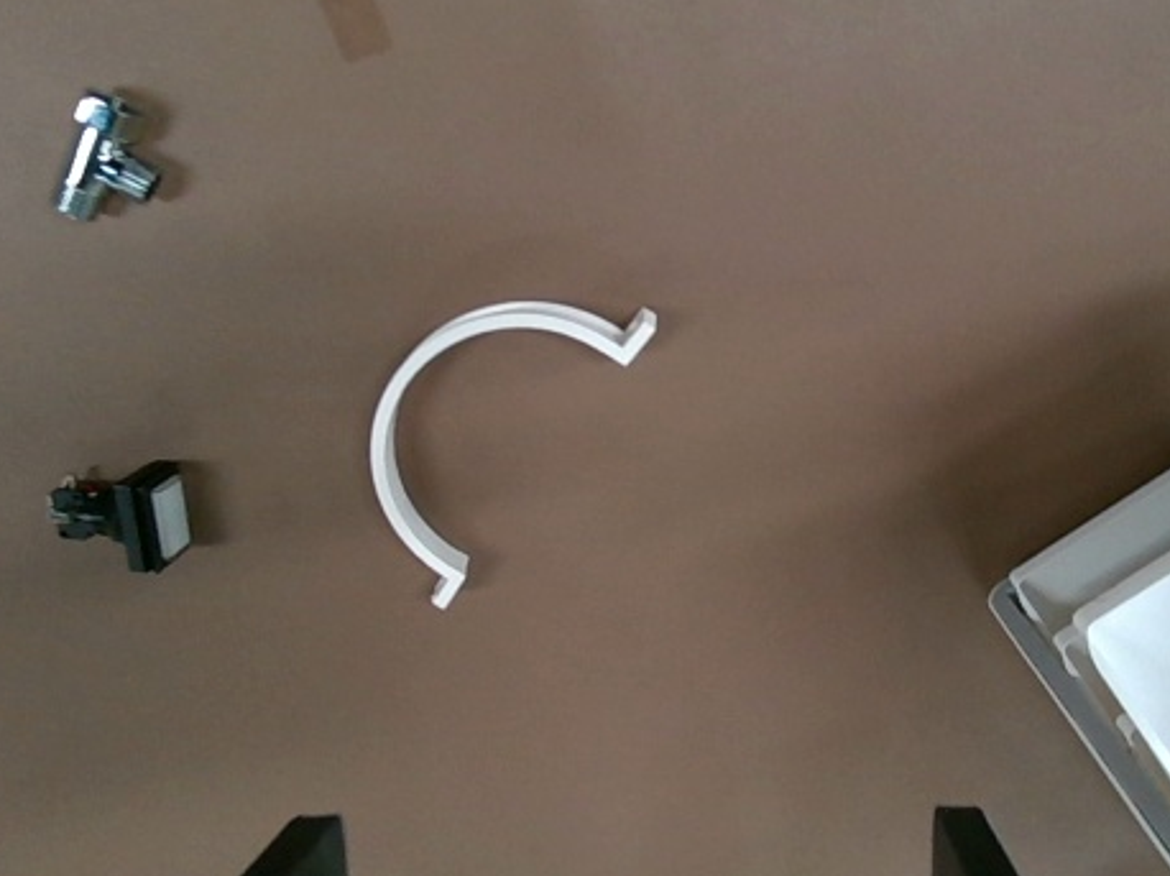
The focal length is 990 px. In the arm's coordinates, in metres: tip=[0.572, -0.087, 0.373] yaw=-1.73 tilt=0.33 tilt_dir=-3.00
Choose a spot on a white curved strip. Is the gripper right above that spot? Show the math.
White curved strip: at (532, 315)
Where the gripper would land: (610, 296)
Gap right in the picture ≈ -0.039 m
Gap up in the picture ≈ -0.004 m
Picture right, in the arm's axes = (cos(yaw), sin(yaw)) = (cos(-1.73), sin(-1.73)) = (-0.159, -0.987)
Picture up, in the arm's axes = (-sin(yaw), cos(yaw)) = (0.987, -0.159)
Move = gap right · picture right + gap up · picture up = -0.039 · (-0.159, -0.987) + (-0.004) · (0.987, -0.159) = (0.002, 0.039) m
Goal = tip + move = (0.572, -0.087) + (0.002, 0.039) = (0.574, -0.048) m
Distance to move = √(0.002² + 0.039²) = 0.039 m
Lined up (within 0.02 m)? 0.039 ≥ 0.02, so no
